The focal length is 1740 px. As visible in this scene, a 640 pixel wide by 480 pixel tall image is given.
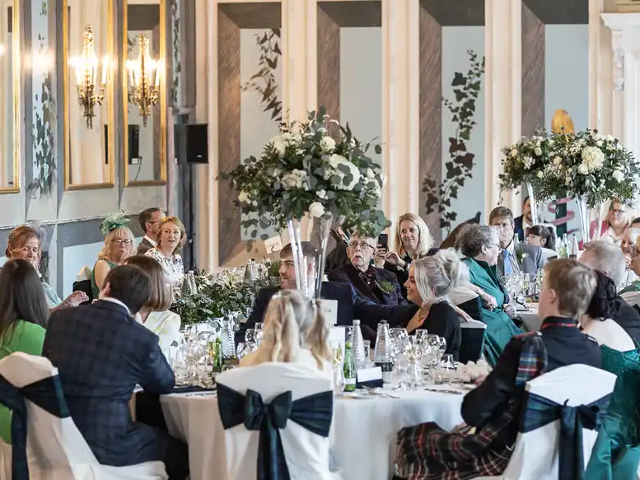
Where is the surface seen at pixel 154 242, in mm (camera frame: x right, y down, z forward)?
(-1043, 16, 10913)

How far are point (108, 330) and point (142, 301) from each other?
0.21 m

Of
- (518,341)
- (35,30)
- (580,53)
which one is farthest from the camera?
(580,53)

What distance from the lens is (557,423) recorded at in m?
5.97

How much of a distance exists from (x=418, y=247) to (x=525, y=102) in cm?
568

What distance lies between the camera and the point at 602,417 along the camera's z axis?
6418 mm

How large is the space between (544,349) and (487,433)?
13.7 inches

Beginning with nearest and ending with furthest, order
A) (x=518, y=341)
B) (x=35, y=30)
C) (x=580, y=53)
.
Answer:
1. (x=518, y=341)
2. (x=35, y=30)
3. (x=580, y=53)

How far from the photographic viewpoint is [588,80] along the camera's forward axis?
16.0 m

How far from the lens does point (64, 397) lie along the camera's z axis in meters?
6.23

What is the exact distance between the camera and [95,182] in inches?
543

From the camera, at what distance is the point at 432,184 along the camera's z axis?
16221mm

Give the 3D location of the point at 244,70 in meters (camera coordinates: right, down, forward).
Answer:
(-0.72, -1.60, 16.38)

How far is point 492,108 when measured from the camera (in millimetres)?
16057

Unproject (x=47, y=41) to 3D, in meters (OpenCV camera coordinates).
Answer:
(-2.02, -1.47, 12.83)

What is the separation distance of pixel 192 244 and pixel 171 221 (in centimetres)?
602

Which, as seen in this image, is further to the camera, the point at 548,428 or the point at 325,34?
the point at 325,34

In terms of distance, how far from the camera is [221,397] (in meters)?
6.00

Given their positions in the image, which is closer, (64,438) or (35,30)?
(64,438)

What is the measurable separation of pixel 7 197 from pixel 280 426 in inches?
257

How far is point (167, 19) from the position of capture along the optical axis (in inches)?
607

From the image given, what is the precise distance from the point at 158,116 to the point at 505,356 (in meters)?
9.70

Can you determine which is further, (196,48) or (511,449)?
(196,48)
